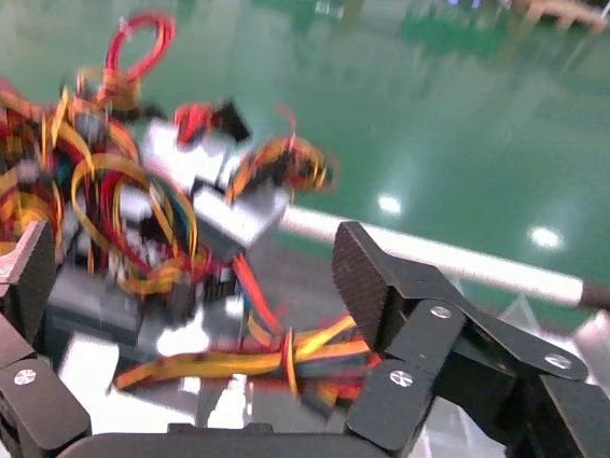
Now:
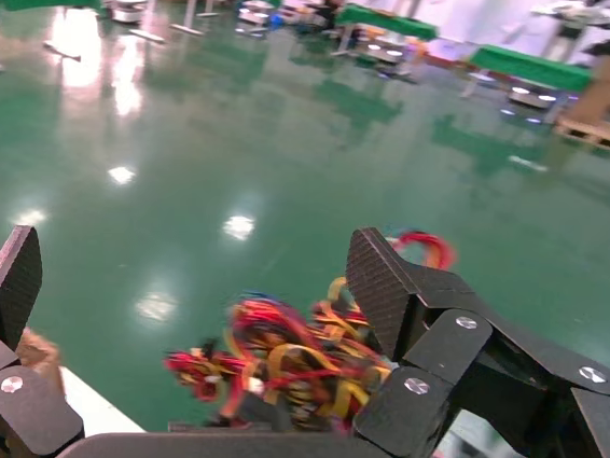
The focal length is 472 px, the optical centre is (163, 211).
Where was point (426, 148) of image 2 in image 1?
[245, 13]
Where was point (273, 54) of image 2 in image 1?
out of view
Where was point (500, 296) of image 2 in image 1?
[318, 132]
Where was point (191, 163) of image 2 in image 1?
[18, 66]
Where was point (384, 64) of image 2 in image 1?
out of view
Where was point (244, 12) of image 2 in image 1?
out of view
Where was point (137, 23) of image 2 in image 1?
out of view
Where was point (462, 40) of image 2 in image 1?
out of view
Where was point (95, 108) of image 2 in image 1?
out of view
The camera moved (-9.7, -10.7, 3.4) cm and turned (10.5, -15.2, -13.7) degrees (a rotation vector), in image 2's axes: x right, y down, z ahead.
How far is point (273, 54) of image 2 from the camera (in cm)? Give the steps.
Same point in image 1: out of view, so can't triangulate
Depth by eye ≈ 501.8 cm
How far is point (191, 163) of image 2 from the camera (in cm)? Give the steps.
Same point in image 1: (18, 66)
Lens distortion: small
Without the rotation = (18, 66) rotated by (-10.5, 15.2, 13.7) degrees = (175, 146)
Shift in y = 146 - 163 = -17 px
Pixels from centre = 146 - 211 = -65 px
Depth = (focal length * move down - pixels from centre * move ahead) / shift = (472 * (-10.7) - (-65) * 3.4) / (-17) = (-5050.4 - (-221)) / (-17) = -4829.4 / (-17) = 284.1 cm
